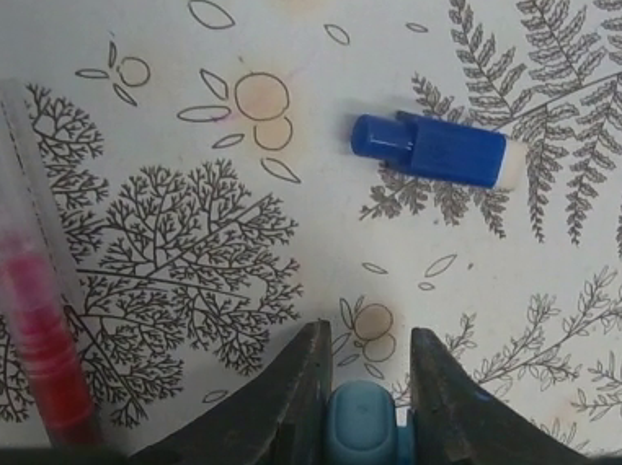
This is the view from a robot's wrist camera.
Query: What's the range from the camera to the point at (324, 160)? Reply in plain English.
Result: 14 cm, roughly.
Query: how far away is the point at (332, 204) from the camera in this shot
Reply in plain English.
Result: Around 14 cm.
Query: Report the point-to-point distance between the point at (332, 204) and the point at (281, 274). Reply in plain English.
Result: Around 2 cm, point to point.
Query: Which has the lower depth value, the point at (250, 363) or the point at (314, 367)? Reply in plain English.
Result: The point at (314, 367) is closest.
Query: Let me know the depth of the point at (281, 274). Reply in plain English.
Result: It's about 14 cm away.
